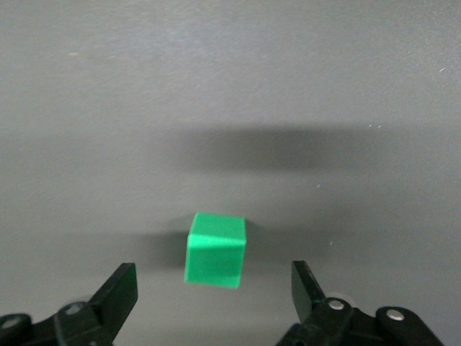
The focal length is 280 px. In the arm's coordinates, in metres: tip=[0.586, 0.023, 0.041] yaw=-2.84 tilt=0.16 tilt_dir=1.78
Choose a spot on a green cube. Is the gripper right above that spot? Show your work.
Green cube: at (215, 249)
Where the gripper would land: (216, 274)
Offset right in the image ≈ 0.000 m
Offset up in the image ≈ 0.017 m
Image right, in the arm's axes = (cos(yaw), sin(yaw)) = (cos(-2.84), sin(-2.84)) = (-0.955, -0.297)
Image up, in the arm's axes = (-sin(yaw), cos(yaw)) = (0.297, -0.955)
Move = offset right · image right + offset up · image up = 0.000 · (-0.955, -0.297) + 0.017 · (0.297, -0.955) = (0.005, -0.016) m
Goal = tip + move = (0.586, 0.023) + (0.005, -0.016) = (0.591, 0.007) m
Distance to move = √(0.005² + (-0.016)²) = 0.017 m
Lined up (within 0.02 m)? 0.017 < 0.02, so yes
